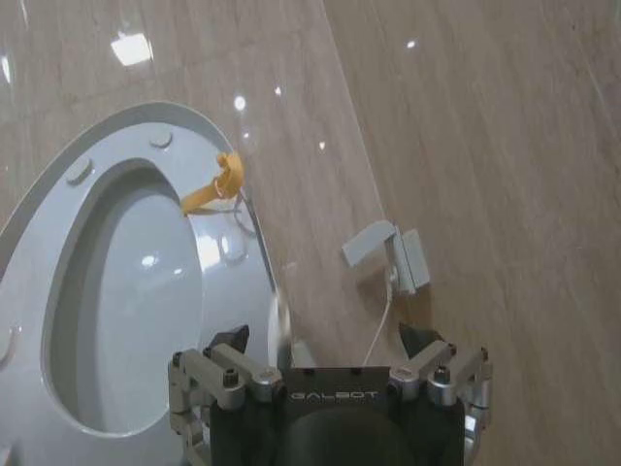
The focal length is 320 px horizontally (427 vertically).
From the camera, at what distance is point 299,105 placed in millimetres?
845

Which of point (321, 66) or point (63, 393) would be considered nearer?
point (63, 393)

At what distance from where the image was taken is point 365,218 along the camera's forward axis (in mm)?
795

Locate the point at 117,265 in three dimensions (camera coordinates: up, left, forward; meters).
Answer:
(-0.030, 0.307, 0.496)

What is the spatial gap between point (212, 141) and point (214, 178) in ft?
0.330

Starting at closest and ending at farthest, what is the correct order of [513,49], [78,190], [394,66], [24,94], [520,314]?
[513,49]
[520,314]
[78,190]
[394,66]
[24,94]

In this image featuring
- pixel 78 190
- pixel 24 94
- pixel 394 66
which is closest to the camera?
pixel 78 190

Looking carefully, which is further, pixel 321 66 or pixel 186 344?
pixel 321 66

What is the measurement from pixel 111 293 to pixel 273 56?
61.5 centimetres

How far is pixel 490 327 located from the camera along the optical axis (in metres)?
0.451

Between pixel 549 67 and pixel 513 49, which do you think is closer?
pixel 549 67

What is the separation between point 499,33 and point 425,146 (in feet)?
0.654

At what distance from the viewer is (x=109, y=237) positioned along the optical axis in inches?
19.86

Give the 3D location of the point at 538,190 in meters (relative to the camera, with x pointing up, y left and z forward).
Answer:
(0.038, -0.235, 0.327)

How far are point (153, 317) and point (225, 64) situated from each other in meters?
0.594

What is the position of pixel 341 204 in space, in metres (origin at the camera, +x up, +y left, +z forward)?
(0.067, -0.072, 0.803)

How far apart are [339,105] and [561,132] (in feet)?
2.000

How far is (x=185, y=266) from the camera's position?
47.2 centimetres

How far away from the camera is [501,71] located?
342mm

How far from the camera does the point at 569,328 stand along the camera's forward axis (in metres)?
0.323

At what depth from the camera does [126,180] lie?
20.23 inches

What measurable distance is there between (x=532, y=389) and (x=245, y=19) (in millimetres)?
902

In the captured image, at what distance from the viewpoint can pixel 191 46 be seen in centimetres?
85.9
